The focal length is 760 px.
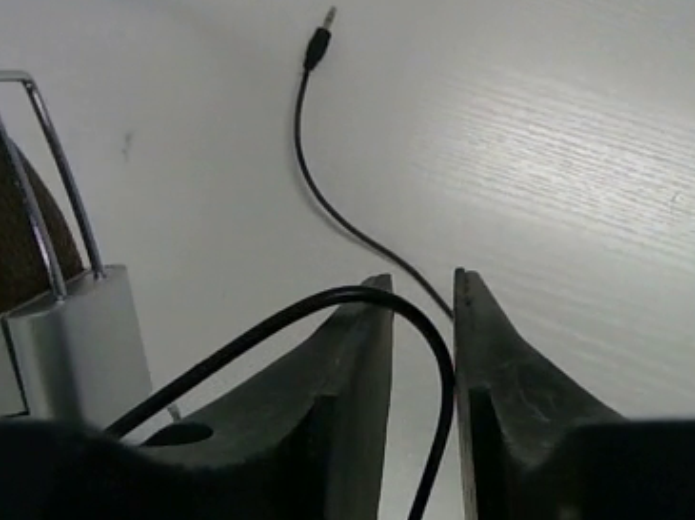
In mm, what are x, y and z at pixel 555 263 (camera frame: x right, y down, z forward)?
(93, 2, 331)

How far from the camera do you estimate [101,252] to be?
1.115ft

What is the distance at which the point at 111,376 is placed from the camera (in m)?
0.145

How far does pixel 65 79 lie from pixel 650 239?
273 mm

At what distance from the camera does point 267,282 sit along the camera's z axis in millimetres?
336

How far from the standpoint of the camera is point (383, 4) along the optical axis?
345mm

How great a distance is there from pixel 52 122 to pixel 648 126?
0.884 feet

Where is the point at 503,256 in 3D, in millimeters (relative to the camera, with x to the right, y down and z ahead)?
(70, -2, 332)

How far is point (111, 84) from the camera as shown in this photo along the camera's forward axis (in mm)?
347

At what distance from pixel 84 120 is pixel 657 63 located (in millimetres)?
265

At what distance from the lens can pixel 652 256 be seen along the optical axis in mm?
330

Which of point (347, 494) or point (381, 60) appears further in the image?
point (381, 60)

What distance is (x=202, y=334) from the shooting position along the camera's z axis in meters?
0.335

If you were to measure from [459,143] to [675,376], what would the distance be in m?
0.142

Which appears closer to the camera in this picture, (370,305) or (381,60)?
(370,305)

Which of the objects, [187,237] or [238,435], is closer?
[238,435]

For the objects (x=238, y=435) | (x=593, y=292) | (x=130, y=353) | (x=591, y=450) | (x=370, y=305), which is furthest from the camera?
(x=593, y=292)

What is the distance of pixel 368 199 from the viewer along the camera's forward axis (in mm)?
337

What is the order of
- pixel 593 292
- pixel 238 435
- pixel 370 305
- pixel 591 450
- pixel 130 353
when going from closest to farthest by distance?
pixel 591 450, pixel 238 435, pixel 370 305, pixel 130 353, pixel 593 292

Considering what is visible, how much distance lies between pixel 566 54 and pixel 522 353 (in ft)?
0.902

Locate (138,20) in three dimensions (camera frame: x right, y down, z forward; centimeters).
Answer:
(-9.5, -11.0, 34.9)

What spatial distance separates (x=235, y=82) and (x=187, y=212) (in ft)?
0.204

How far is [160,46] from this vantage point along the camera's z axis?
348 mm
